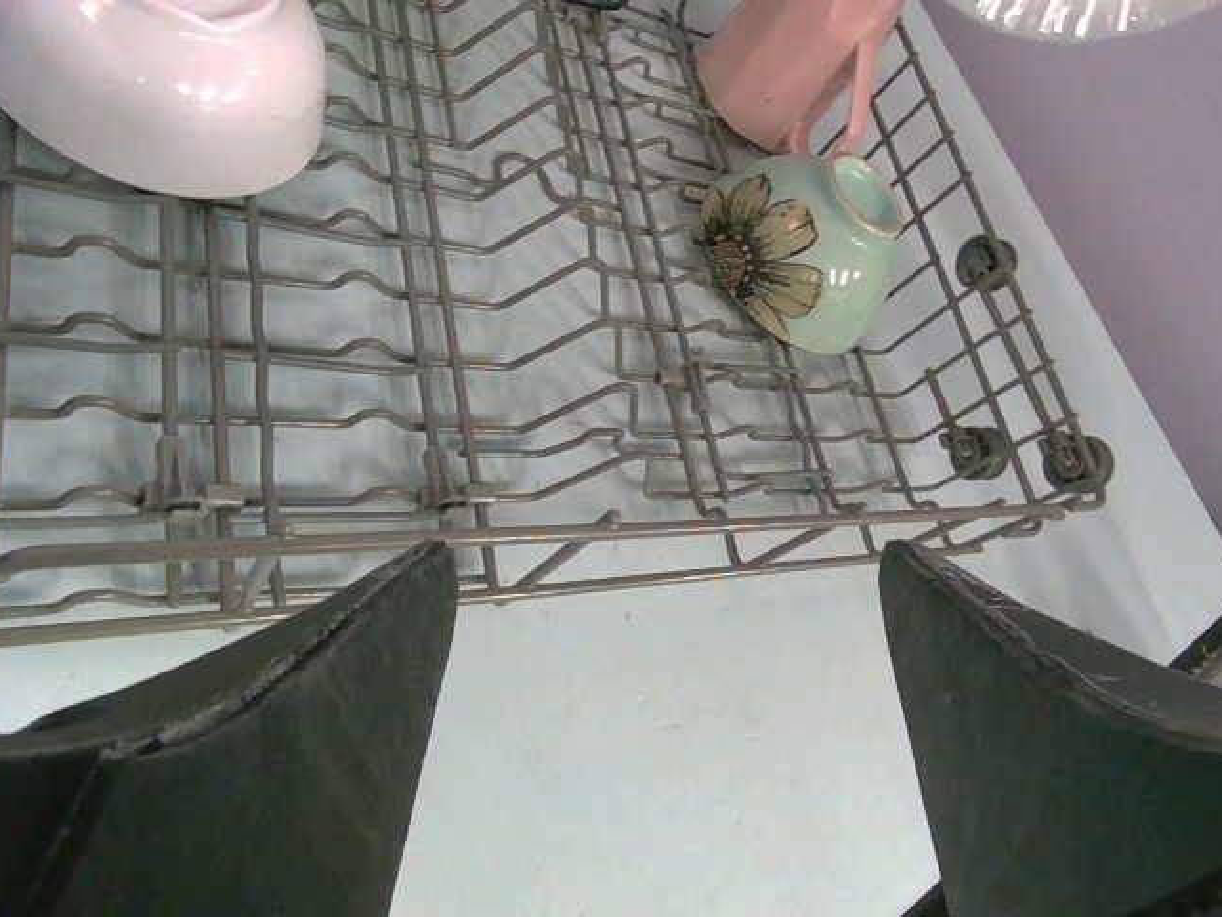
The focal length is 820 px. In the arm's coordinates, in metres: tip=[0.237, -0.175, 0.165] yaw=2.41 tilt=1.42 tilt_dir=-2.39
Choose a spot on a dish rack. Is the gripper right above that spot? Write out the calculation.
Dish rack: pixel (205, 396)
Spot straight below the gripper: (410, 719)
Offset right in the picture ≈ -0.084 m
Offset up in the picture ≈ 0.094 m
Picture right, in the arm's axes = (cos(yaw), sin(yaw)) = (cos(2.41), sin(2.41)) = (-0.744, 0.668)
Picture up, in the arm's axes = (-sin(yaw), cos(yaw)) = (-0.668, -0.744)
Move = offset right × picture right + offset up × picture up = -0.084 × (-0.744, 0.668) + 0.094 × (-0.668, -0.744) = (0.000, -0.126) m
New position = tip + move = (0.237, -0.175) + (0.000, -0.126) = (0.237, -0.301) m
Distance to move = √(0.000² + (-0.126)²) = 0.126 m
Lined up (within 0.02 m)? 0.126 ≥ 0.02, so no
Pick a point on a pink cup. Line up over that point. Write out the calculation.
Pink cup: pixel (795, 48)
Spot straight below the gripper: (410, 719)
Offset right in the picture ≈ 0.134 m
Offset up in the picture ≈ 0.360 m
Picture right, in the arm's axes = (cos(yaw), sin(yaw)) = (cos(2.41), sin(2.41)) = (-0.744, 0.668)
Picture up, in the arm's axes = (-sin(yaw), cos(yaw)) = (-0.668, -0.744)
Move = offset right × picture right + offset up × picture up = 0.134 × (-0.744, 0.668) + 0.360 × (-0.668, -0.744) = (-0.340, -0.178) m
New position = tip + move = (0.237, -0.175) + (-0.340, -0.178) = (-0.103, -0.353) m
Distance to move = √((-0.340)² + (-0.178)²) = 0.384 m
Lined up already (within 0.02 m)? 0.384 ≥ 0.02, so no
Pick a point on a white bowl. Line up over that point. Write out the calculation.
White bowl: pixel (165, 86)
Spot straight below the gripper: (410, 719)
Offset right in the picture ≈ -0.120 m
Offset up in the picture ≈ 0.171 m
Picture right, in the arm's axes = (cos(yaw), sin(yaw)) = (cos(2.41), sin(2.41)) = (-0.744, 0.668)
Picture up, in the arm's axes = (-sin(yaw), cos(yaw)) = (-0.668, -0.744)
Move = offset right × picture right + offset up × picture up = -0.120 × (-0.744, 0.668) + 0.171 × (-0.668, -0.744) = (-0.025, -0.207) m
New position = tip + move = (0.237, -0.175) + (-0.025, -0.207) = (0.212, -0.382) m
Distance to move = √((-0.025)² + (-0.207)²) = 0.209 m
Lined up already (within 0.02 m)? 0.209 ≥ 0.02, so no
